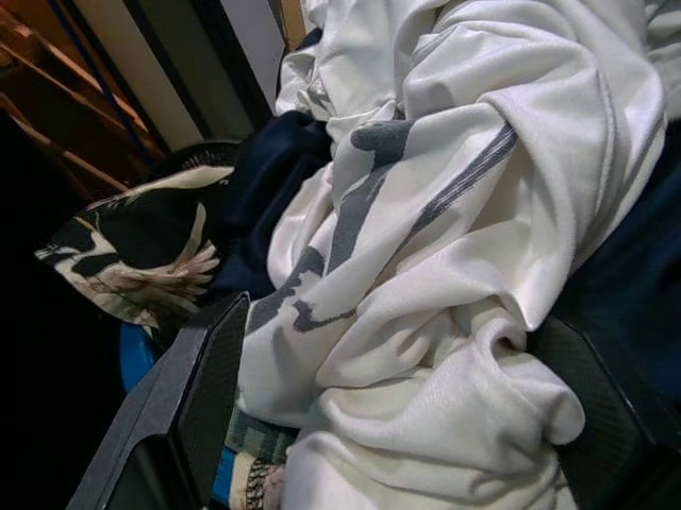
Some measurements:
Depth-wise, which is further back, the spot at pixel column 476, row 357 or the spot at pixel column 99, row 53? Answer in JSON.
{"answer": "spot at pixel column 99, row 53"}
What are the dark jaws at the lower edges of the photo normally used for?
They are normally used for gripping and holding objects.
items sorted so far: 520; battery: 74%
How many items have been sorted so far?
520 items
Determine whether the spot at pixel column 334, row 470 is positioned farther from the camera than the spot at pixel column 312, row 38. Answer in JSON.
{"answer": false}
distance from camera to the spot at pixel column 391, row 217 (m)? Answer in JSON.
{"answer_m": 0.100}
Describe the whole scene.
A bunched-up, shiny white cloth with grey markings fills the middle of the view, between two dark gripper jaws. Navy fabric lies on both sides of it, and a black cloth with a pale floral pattern is on the left. Some brown slat-like shapes and upright panels can be seen in the upper left.
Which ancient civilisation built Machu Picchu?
The Inca
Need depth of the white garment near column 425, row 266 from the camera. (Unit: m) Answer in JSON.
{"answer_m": 0.090}
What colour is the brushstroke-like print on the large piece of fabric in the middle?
Dark grey
